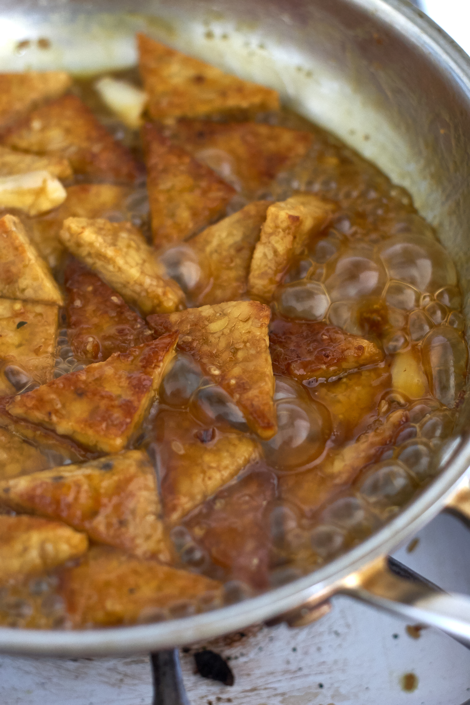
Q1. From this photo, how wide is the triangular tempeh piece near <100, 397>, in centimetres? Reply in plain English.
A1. The true width of the triangular tempeh piece near <100, 397> is 3.2 centimetres.

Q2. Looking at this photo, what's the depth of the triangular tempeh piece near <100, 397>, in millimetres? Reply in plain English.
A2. The triangular tempeh piece near <100, 397> sits 305 millimetres from the camera.

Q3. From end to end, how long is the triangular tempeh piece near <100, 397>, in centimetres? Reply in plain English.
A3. The object referred to as the triangular tempeh piece near <100, 397> is roughly 6.2 centimetres long.

